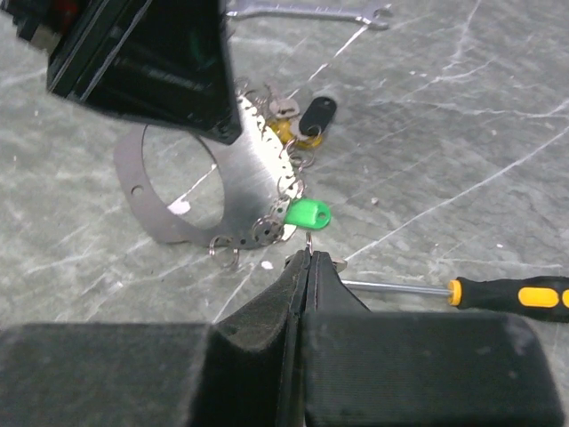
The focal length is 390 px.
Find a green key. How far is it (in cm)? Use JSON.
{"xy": [309, 215], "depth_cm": 28.4}
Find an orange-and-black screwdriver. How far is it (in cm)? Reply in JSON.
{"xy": [550, 298], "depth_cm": 24.3}
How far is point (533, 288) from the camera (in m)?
0.248
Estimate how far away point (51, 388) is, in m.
0.030
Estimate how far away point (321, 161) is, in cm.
31.1
